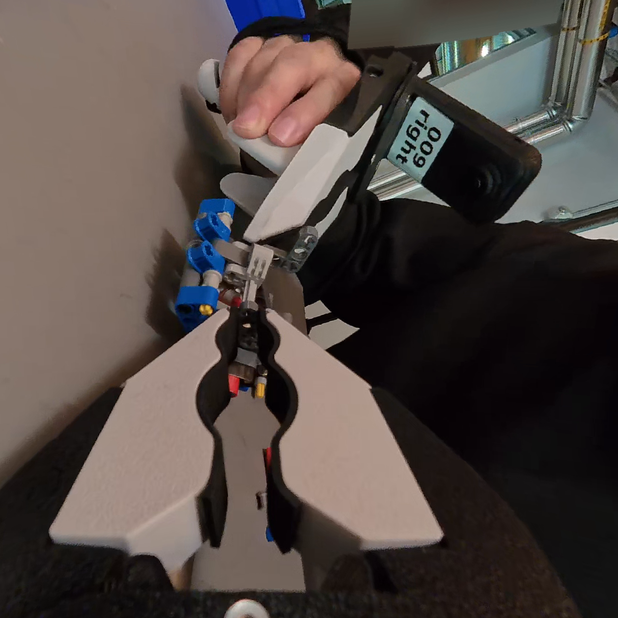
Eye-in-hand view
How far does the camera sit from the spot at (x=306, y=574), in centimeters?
About 7.3cm
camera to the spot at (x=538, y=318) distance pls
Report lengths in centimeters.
About 35.9cm
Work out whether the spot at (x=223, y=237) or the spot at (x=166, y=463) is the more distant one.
The spot at (x=223, y=237)
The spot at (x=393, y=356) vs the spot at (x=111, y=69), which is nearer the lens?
The spot at (x=111, y=69)
